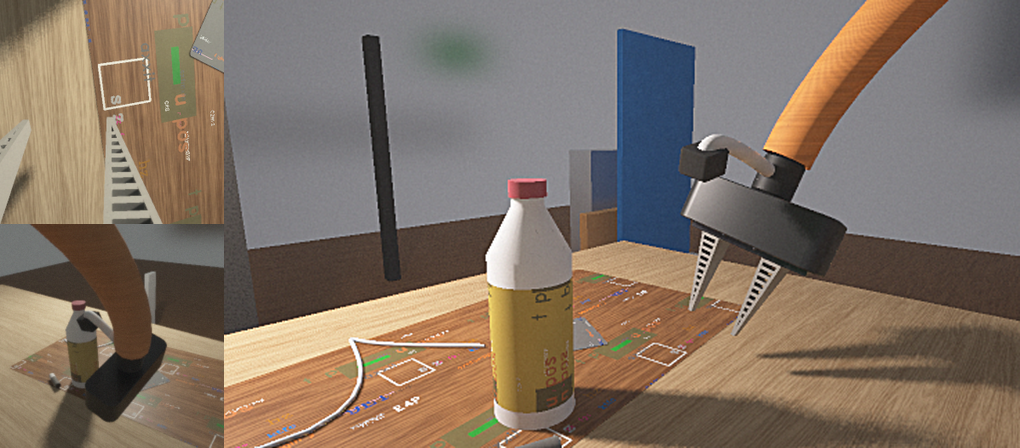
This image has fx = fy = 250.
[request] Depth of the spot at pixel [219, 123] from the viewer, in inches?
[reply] 9.4 inches.
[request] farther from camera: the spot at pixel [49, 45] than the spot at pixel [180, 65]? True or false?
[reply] False.
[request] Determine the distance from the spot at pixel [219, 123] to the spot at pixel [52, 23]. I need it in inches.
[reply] 6.8 inches.
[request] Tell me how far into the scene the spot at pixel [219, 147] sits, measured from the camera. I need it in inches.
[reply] 9.6 inches.
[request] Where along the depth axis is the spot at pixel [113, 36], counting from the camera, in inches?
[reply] 7.6 inches.
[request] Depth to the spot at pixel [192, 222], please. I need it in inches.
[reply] 10.2 inches.
